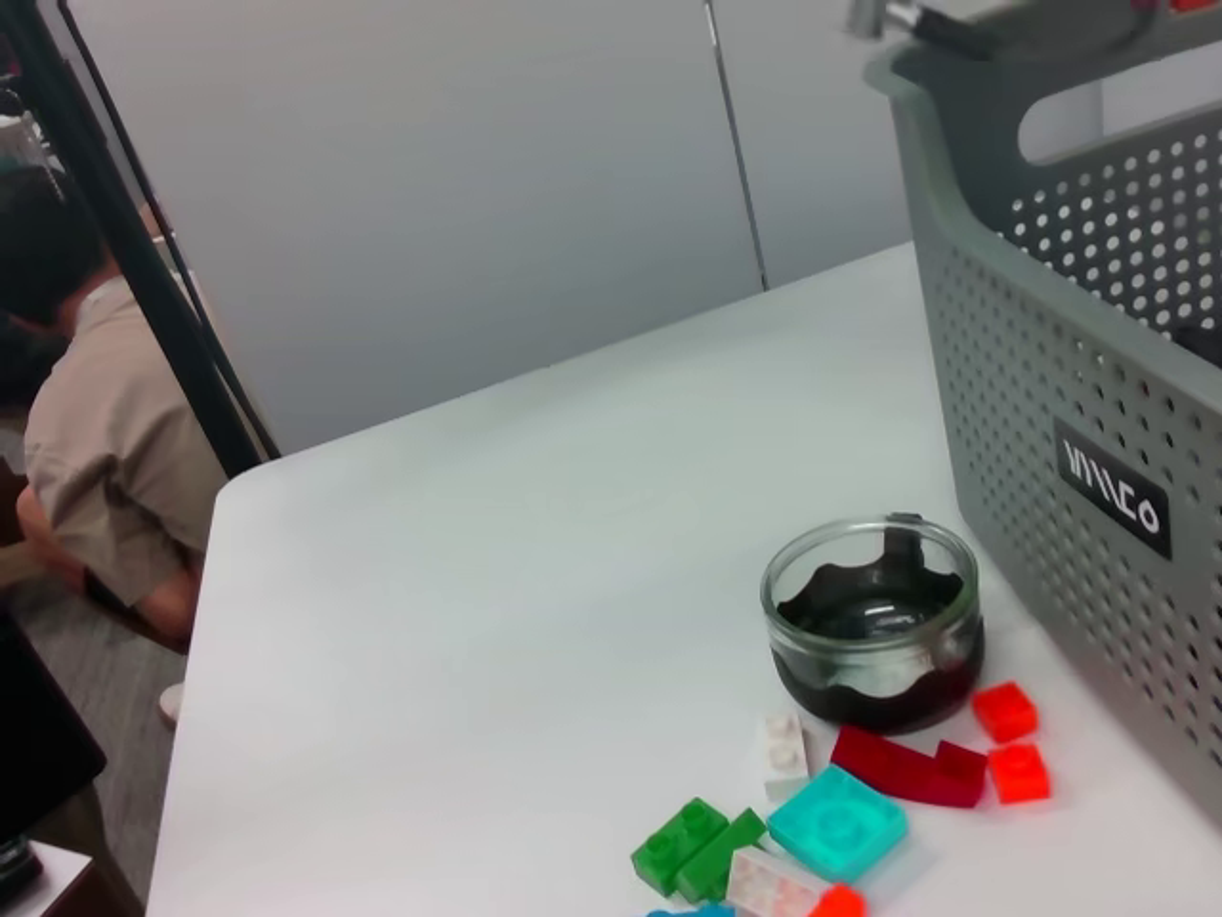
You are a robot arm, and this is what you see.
**Question:** Is the teal block seen at (x=839, y=828) positioned on the right or on the left of the bin seen at (x=1089, y=325), as seen in the image?
**Answer:** left

**Question:** Please say whether the teal block seen at (x=839, y=828) is too wide for gripper fingers that open to 5cm. Answer yes or no.
**Answer:** No.

**Question:** Toward the bin seen at (x=1089, y=325), does the teal block seen at (x=839, y=828) need to move up or down in the image?
**Answer:** up

